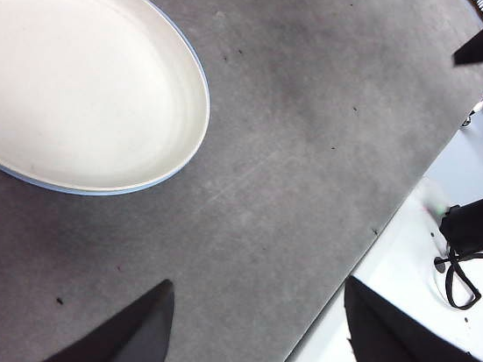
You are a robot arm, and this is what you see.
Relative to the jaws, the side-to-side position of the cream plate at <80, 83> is 141 mm left.
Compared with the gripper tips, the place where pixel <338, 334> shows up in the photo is lower.
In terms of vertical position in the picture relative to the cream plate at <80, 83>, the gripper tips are further down.
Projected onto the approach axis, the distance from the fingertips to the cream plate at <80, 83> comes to 215 mm.
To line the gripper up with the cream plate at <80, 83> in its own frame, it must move 43 mm up.
